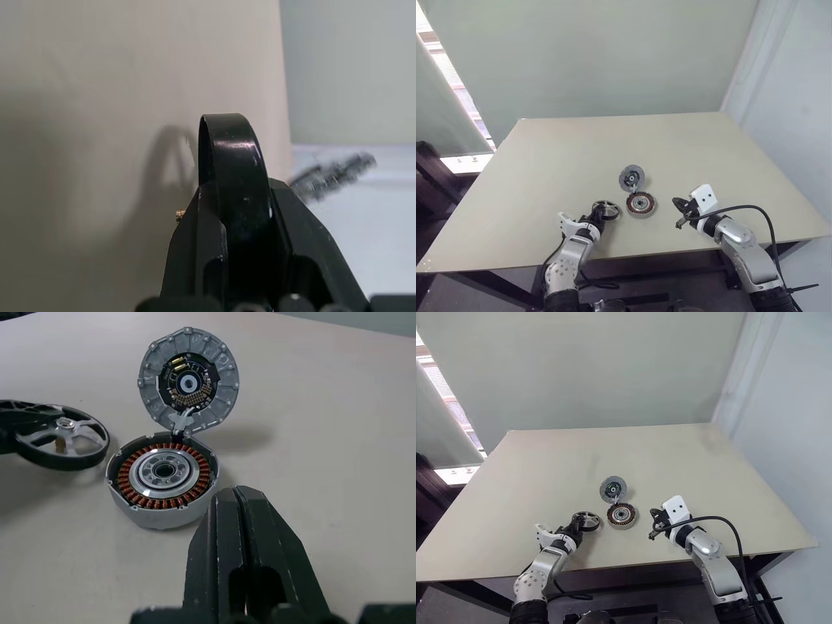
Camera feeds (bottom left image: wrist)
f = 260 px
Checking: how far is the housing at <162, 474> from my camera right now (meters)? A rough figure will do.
roughly 0.21 meters
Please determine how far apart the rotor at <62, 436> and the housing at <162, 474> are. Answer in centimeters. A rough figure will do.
roughly 10 centimeters
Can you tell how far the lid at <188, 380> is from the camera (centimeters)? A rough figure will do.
roughly 23 centimeters
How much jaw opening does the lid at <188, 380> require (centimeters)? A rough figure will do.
roughly 9 centimeters
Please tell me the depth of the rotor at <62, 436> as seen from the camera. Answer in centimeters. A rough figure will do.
roughly 23 centimeters
